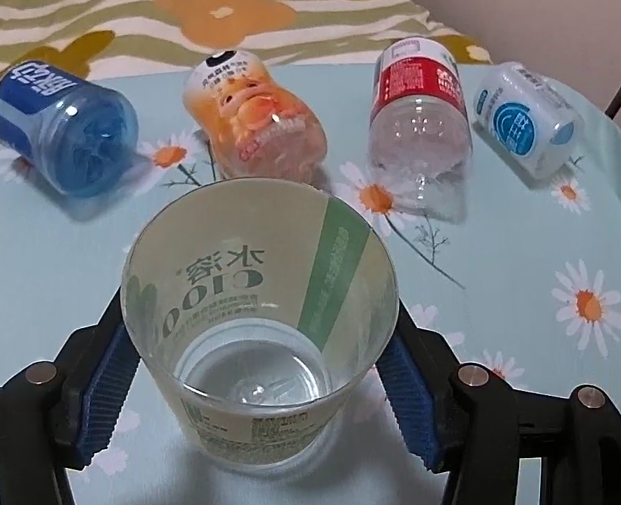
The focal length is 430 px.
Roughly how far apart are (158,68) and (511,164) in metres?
0.540

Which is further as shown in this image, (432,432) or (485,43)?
(485,43)

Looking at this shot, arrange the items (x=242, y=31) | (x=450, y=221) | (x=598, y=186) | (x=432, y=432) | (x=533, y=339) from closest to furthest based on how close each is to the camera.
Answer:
(x=432, y=432), (x=533, y=339), (x=450, y=221), (x=598, y=186), (x=242, y=31)

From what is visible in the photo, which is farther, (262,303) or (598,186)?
(598,186)

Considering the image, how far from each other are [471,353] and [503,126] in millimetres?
168

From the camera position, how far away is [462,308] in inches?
8.71

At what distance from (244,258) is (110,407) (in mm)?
65

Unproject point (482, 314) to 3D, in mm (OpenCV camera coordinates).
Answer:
(93, 36, 220)

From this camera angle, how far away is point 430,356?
0.091 metres

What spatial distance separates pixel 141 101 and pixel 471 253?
0.835 ft

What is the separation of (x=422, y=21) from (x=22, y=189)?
81.3 cm

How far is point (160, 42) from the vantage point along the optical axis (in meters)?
0.637

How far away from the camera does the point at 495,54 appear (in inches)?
33.99

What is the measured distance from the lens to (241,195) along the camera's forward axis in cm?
11.5

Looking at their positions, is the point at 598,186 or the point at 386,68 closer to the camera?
the point at 386,68

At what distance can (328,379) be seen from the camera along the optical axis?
0.156 metres

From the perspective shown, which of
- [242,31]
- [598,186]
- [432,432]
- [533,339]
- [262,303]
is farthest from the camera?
[242,31]

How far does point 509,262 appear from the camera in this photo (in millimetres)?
244

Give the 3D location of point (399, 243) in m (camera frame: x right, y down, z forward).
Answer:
(0.051, -0.004, 0.243)

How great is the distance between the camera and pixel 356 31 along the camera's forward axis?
747 millimetres

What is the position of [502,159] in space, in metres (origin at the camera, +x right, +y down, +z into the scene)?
(0.149, -0.065, 0.302)

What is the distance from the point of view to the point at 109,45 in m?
0.607

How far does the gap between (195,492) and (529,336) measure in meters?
0.182
